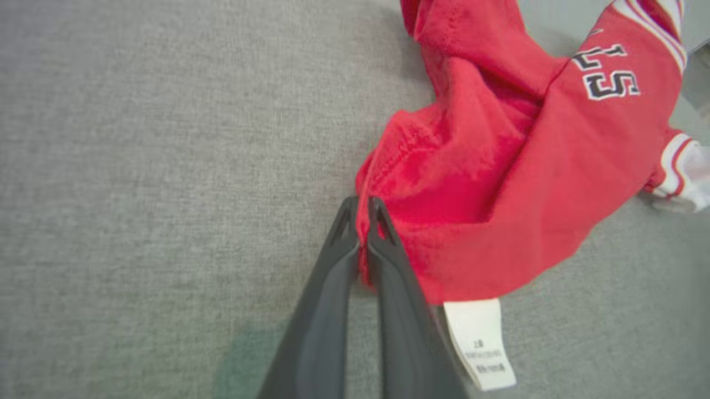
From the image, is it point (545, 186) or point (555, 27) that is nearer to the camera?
point (545, 186)

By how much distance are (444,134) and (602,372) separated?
14.2cm

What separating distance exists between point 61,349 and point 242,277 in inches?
2.10

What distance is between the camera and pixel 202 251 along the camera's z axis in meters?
0.095

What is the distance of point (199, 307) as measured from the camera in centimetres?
8.8

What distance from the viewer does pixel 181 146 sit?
0.352 feet

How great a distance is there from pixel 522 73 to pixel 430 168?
10.6cm

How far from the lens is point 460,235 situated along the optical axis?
0.115 metres

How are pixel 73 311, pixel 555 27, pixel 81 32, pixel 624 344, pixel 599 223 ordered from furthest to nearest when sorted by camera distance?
pixel 555 27 → pixel 599 223 → pixel 624 344 → pixel 81 32 → pixel 73 311

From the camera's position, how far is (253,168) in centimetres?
11.2

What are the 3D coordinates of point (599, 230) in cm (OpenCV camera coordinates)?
(15.1, 2.5, 16.3)

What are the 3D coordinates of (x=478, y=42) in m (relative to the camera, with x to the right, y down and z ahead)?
(0.070, -0.083, 0.150)

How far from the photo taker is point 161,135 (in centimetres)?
10.6

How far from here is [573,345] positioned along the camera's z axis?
0.126 meters

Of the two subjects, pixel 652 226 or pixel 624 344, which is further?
pixel 652 226

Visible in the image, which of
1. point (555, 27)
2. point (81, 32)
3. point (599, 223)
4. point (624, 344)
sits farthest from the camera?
point (555, 27)

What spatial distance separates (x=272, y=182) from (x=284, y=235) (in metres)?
0.023

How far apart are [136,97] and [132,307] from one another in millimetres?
83

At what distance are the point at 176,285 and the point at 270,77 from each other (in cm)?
10.1

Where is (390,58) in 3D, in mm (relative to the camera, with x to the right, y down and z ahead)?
(22, -84, 170)

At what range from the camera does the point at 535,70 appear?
0.179 meters

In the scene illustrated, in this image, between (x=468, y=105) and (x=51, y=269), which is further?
(x=468, y=105)

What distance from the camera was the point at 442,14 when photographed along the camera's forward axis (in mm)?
138
